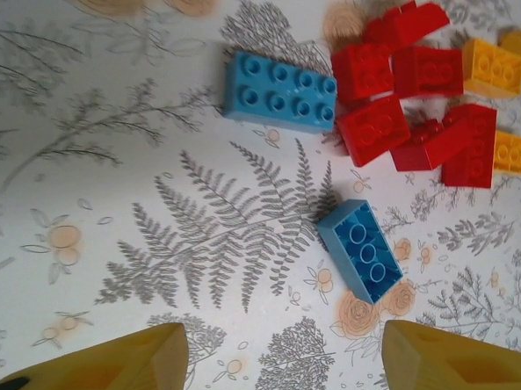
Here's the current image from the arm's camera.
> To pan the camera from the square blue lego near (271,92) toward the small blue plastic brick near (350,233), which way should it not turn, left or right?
left
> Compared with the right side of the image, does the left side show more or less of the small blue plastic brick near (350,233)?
less
